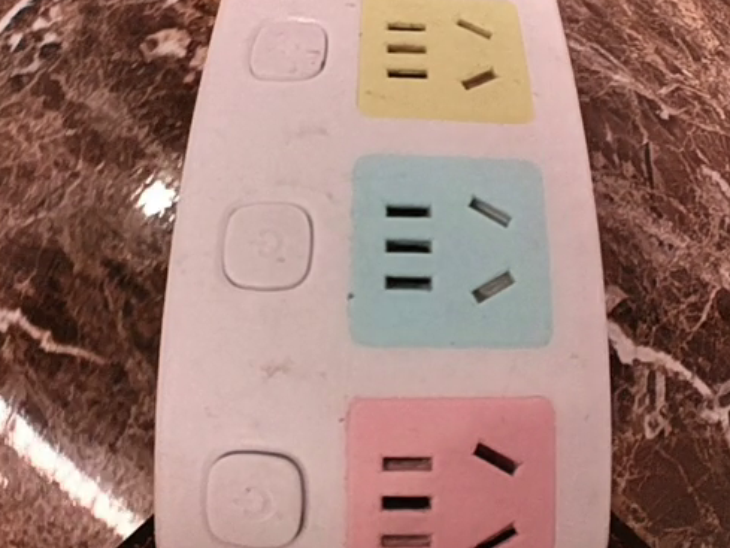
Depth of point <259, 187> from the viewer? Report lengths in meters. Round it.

Looks like 0.09 meters.

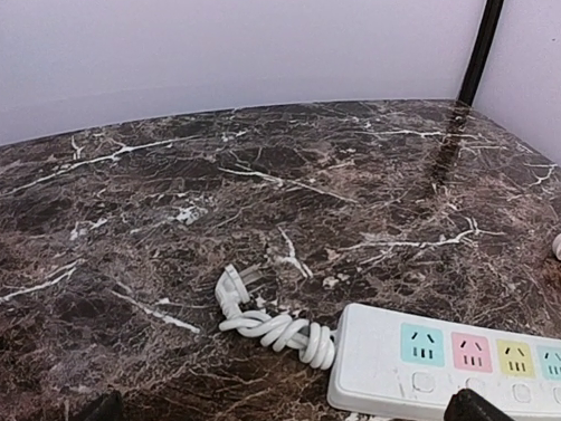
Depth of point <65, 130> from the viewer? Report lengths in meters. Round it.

Looks like 0.52 meters.

